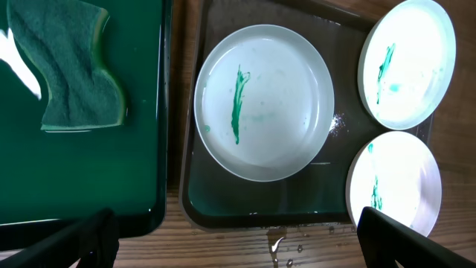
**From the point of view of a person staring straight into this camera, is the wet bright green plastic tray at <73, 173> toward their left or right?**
right

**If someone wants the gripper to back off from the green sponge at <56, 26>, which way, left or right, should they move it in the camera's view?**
right

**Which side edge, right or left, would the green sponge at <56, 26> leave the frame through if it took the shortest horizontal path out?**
left

